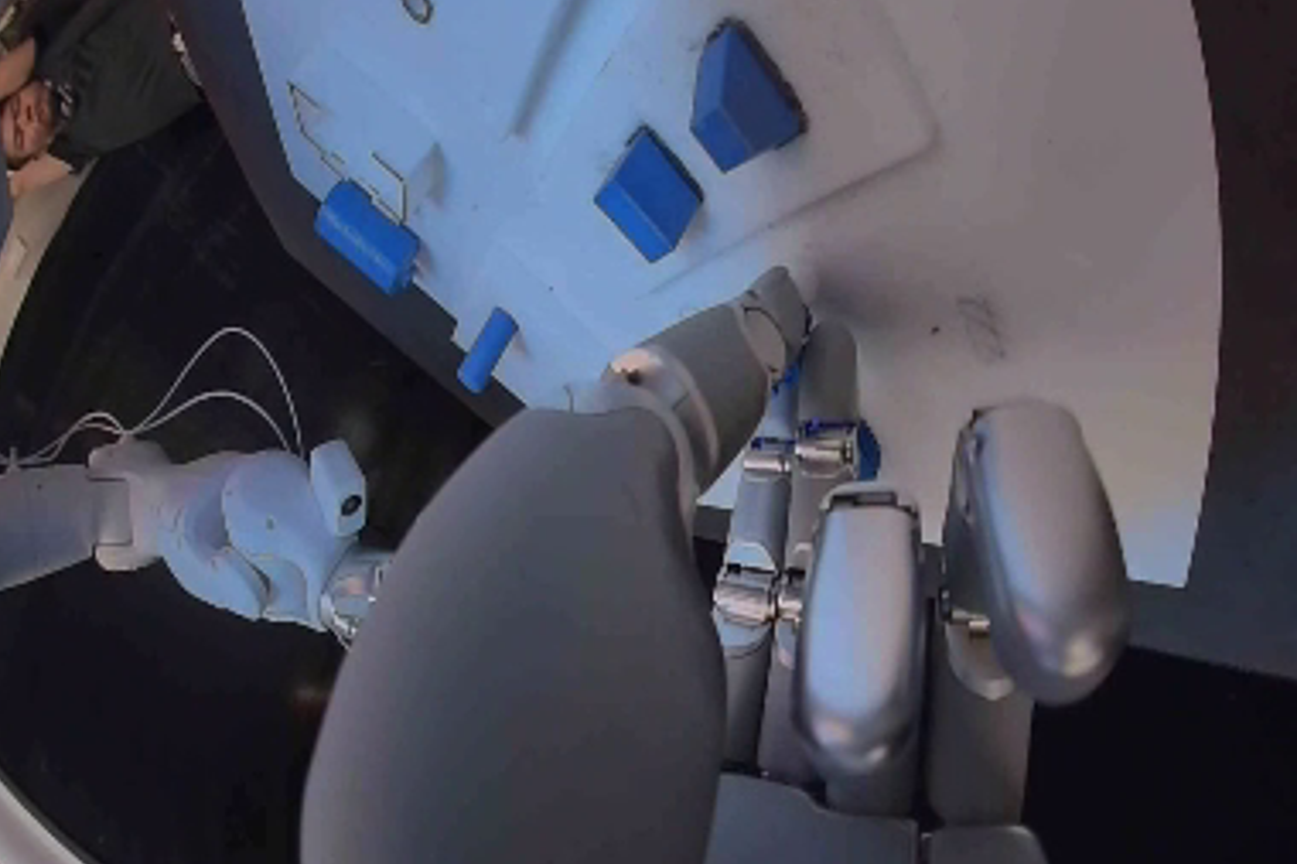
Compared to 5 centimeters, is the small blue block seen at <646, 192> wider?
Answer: No
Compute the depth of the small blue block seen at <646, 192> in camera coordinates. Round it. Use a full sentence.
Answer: The estimated depth of the small blue block seen at <646, 192> from the camera is 10 centimeters.
